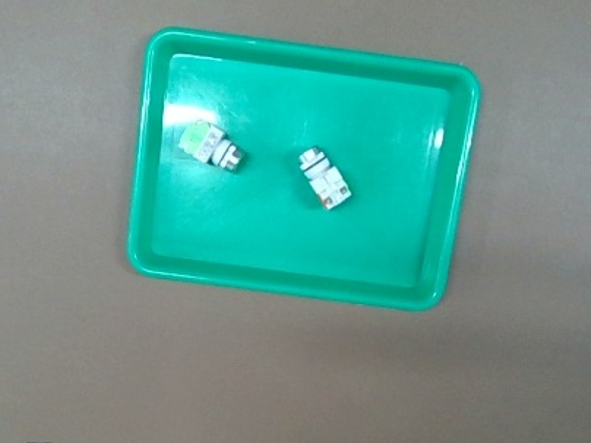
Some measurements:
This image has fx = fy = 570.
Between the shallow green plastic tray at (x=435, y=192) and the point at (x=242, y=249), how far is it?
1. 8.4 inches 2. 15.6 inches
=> 1
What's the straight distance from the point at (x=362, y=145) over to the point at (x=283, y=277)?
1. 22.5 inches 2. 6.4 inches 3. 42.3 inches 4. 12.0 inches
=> 2
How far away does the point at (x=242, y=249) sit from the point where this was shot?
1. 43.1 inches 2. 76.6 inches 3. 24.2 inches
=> 3
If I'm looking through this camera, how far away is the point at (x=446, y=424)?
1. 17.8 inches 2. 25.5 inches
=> 2
